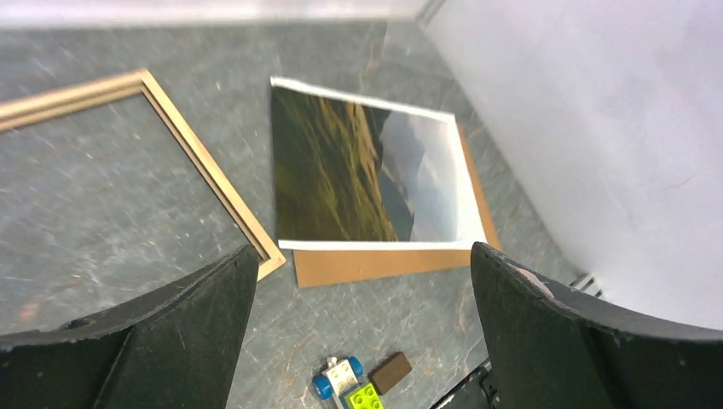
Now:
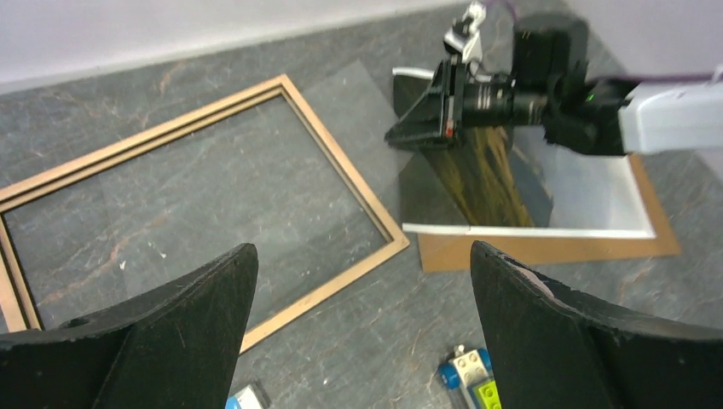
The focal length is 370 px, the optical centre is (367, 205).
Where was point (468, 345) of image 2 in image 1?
[340, 355]
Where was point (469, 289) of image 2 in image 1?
[341, 301]
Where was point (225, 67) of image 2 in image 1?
[64, 50]
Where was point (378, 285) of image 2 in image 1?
[253, 304]
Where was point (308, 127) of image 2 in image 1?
[175, 133]
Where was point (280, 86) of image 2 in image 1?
[141, 83]
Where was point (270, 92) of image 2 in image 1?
[128, 88]
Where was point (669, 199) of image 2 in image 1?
[498, 216]
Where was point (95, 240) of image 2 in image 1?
out of view
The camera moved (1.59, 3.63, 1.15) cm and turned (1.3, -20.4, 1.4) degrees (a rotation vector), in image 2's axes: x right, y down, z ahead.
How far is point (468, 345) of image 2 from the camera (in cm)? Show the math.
In image 1: (340, 355)
Lens distortion: small
With the camera's turn undone = (340, 355) rotated by (-1.3, 20.4, -1.4) degrees = (479, 370)
Shift in y = 370 - 345 = 25 px
Pixels from centre = 370 - 205 = 165 px
Depth = (focal length * move down - pixels from centre * move ahead) / shift = (370 * 3.63 - 165 * 1.15) / 25 = (1343.1 - 189.75) / 25 = 1153.35 / 25 = 46.1 cm
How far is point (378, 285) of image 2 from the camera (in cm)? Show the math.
In image 1: (253, 304)
Lens distortion: small
With the camera's turn undone = (253, 304) rotated by (-1.3, 20.4, -1.4) degrees = (390, 310)
Shift in y = 310 - 285 = 25 px
Pixels from centre = 310 - 205 = 105 px
Depth = (focal length * move down - pixels from centre * move ahead) / shift = (370 * 3.63 - 105 * 1.15) / 25 = (1343.1 - 120.75) / 25 = 1222.35 / 25 = 48.9 cm
